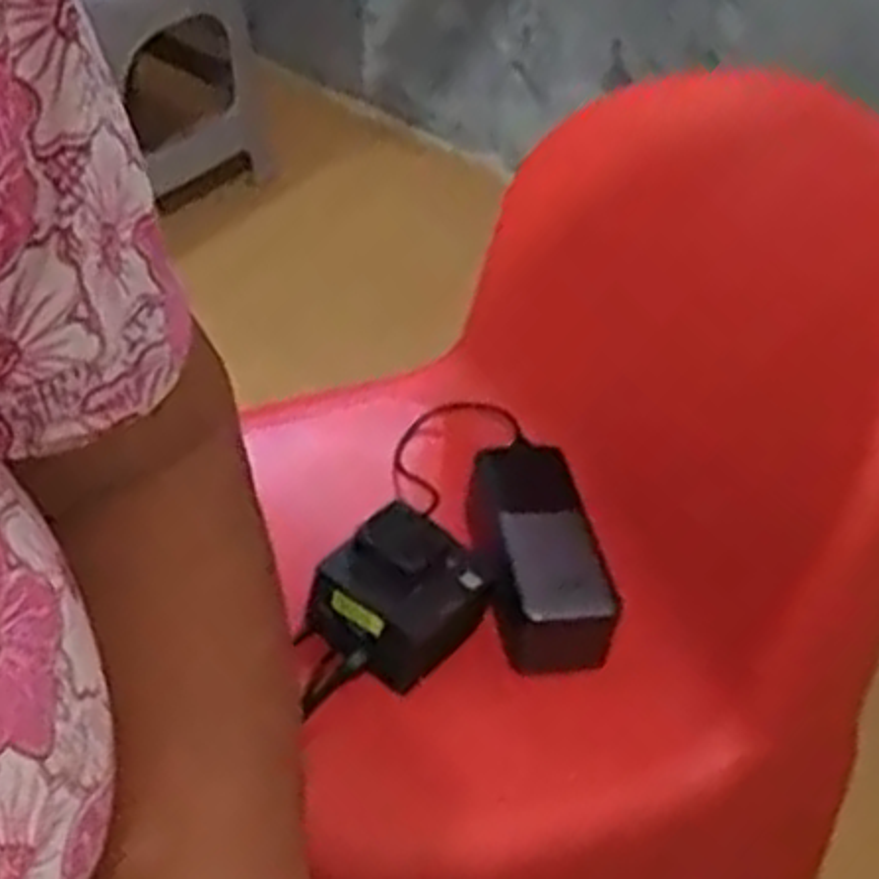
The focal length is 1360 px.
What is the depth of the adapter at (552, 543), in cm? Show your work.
Edges: (513, 441), (582, 670)
Actual size ≈ 13.3 cm
Size in the image = √((582 − 513)² + (670 − 441)²) = 239 px
Depth = focal length × actual size / size in the image = 1360 × 13.3 / 239 = 75.7 cm
